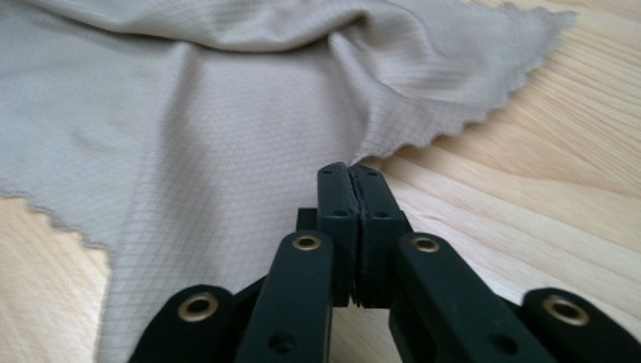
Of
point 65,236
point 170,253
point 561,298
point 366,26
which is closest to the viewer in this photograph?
point 561,298

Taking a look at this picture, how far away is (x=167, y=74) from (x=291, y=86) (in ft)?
0.188

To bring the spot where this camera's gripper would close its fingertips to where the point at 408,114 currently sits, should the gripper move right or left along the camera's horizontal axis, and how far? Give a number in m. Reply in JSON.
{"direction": "right", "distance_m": 0.021}

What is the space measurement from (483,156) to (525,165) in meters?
0.015

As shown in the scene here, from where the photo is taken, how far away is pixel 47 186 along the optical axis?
4.74 inches

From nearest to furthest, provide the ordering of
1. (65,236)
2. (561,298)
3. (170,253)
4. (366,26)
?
(561,298)
(170,253)
(65,236)
(366,26)

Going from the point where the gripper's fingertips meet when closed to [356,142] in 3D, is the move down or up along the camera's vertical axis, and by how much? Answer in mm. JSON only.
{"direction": "up", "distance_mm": 19}

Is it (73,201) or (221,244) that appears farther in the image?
(73,201)

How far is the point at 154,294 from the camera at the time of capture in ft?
0.279

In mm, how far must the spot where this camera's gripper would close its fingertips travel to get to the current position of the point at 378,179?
22

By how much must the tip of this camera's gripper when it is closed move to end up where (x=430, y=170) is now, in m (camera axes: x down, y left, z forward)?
(-0.011, -0.032, 0.009)

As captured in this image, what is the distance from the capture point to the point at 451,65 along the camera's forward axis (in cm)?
12.7

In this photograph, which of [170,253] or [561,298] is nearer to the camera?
[561,298]

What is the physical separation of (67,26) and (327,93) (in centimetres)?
14.2

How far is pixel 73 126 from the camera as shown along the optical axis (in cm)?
13.3

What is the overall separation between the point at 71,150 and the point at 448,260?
0.460 ft

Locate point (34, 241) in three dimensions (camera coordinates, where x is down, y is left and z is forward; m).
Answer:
(0.020, 0.097, 0.110)

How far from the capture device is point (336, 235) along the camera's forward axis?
0.252ft

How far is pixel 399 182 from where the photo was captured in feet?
0.389

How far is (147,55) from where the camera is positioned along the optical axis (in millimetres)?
153

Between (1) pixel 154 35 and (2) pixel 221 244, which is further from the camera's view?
(1) pixel 154 35

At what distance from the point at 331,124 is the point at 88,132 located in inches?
3.88

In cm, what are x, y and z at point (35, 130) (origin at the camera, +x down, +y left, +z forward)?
(-2.1, 11.6, 13.3)

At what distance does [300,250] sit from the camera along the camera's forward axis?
2.71 inches

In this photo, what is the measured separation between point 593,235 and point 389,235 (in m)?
0.081

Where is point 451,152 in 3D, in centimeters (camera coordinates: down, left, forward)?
(-1.1, -5.0, 12.4)

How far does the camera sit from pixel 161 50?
0.154 m
